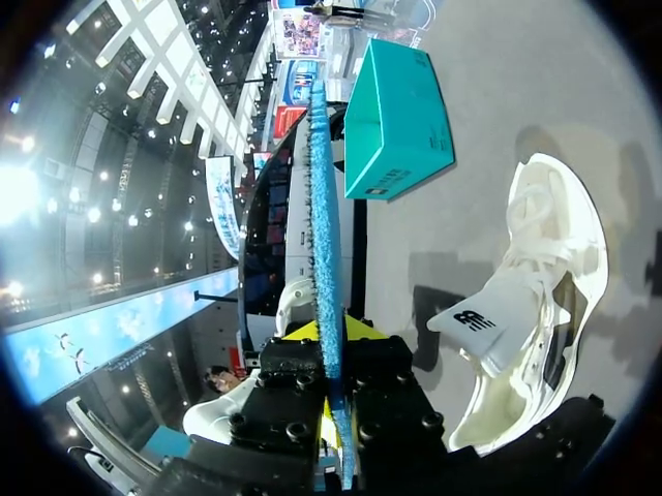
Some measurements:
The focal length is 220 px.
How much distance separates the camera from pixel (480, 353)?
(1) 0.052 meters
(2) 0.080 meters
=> 2
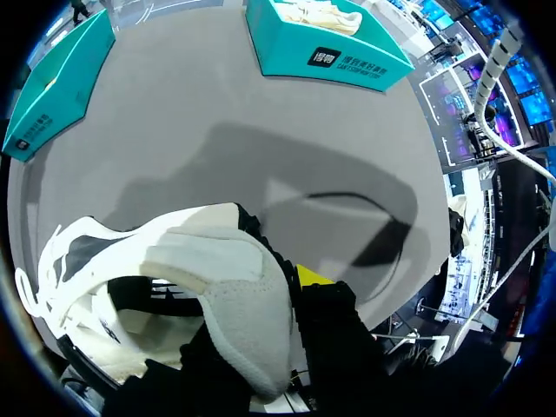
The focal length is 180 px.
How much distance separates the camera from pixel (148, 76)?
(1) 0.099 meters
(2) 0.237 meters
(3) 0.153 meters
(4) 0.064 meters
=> 2
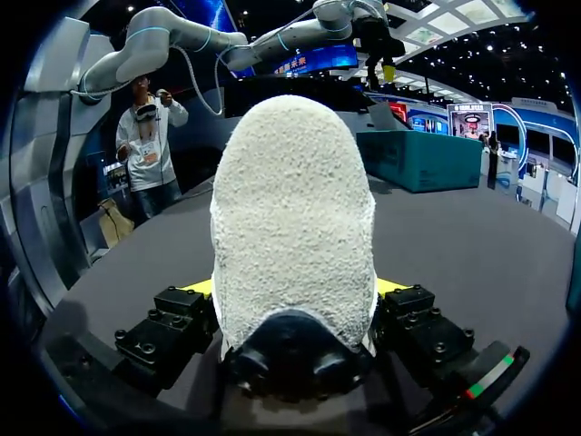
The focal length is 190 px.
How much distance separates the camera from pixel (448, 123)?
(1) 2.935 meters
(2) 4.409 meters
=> 2
